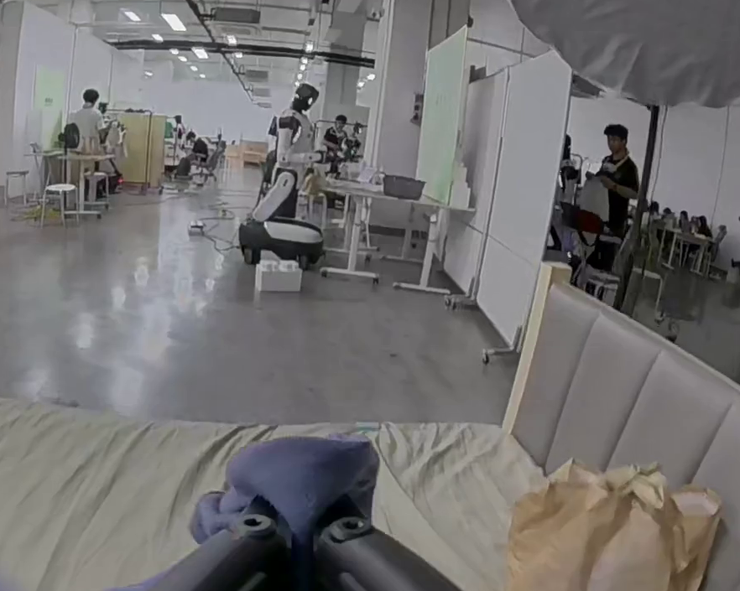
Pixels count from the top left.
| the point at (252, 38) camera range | 21 feet. |
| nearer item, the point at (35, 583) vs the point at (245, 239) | The point at (35, 583). |
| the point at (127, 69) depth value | 20 feet. |
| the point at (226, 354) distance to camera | 8 feet. |
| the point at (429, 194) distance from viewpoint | 13 feet. |
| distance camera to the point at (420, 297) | 12 feet. |
